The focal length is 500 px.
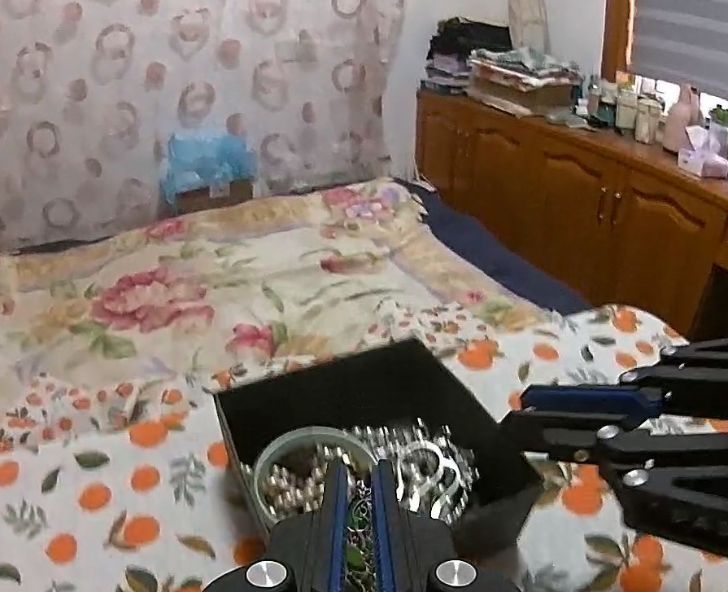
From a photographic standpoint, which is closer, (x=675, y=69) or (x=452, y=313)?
(x=452, y=313)

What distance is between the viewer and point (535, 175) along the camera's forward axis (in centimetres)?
169.1

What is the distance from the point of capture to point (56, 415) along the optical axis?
655 millimetres

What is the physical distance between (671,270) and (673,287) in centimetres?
5.1

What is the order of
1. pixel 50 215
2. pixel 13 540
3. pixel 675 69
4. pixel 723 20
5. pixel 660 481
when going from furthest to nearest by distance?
pixel 50 215 > pixel 675 69 > pixel 723 20 > pixel 13 540 > pixel 660 481

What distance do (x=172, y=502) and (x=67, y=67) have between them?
190.4 centimetres

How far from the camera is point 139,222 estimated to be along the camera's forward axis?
6.357 feet

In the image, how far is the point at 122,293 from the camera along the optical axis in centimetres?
103.7

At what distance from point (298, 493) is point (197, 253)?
1051 millimetres

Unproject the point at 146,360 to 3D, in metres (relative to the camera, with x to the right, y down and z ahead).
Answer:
(-0.385, 0.107, 0.821)

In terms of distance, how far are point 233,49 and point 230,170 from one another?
511 mm

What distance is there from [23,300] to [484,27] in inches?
79.08

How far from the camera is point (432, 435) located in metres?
0.295

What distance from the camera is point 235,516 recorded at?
0.833ft

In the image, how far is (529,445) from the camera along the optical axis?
185 mm

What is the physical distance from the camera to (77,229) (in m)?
1.812

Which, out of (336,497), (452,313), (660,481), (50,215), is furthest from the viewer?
(50,215)

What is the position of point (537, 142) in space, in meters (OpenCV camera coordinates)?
(0.608, -0.552, 1.645)

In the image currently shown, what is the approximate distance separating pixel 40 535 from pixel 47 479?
0.142 ft

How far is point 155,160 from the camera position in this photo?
6.133ft

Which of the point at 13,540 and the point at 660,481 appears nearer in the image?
the point at 660,481

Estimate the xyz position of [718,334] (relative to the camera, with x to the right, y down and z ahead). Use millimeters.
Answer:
(1132, 89, 1304)

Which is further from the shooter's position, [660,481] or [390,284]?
[390,284]
